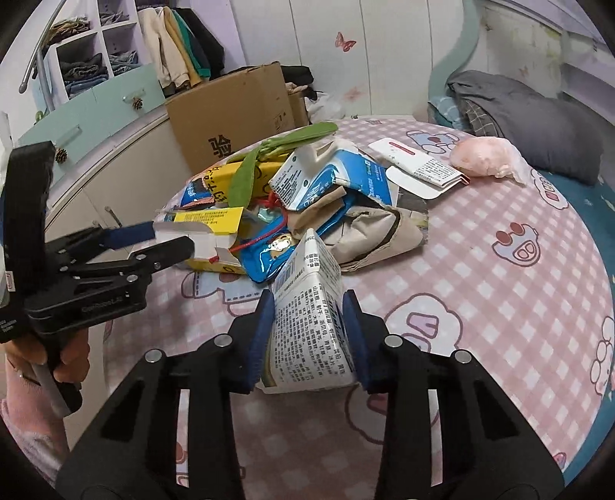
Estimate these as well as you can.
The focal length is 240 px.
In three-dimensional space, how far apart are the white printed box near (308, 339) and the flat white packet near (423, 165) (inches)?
Estimated: 7.7 inches.
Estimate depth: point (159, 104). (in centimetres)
Estimated at 82.2 centimetres.
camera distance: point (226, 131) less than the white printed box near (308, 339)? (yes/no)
No.
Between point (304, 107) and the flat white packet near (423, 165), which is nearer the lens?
The flat white packet near (423, 165) is closest.
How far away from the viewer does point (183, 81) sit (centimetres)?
That's 83.5 centimetres.
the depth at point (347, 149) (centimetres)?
Approximately 19.4 centimetres.
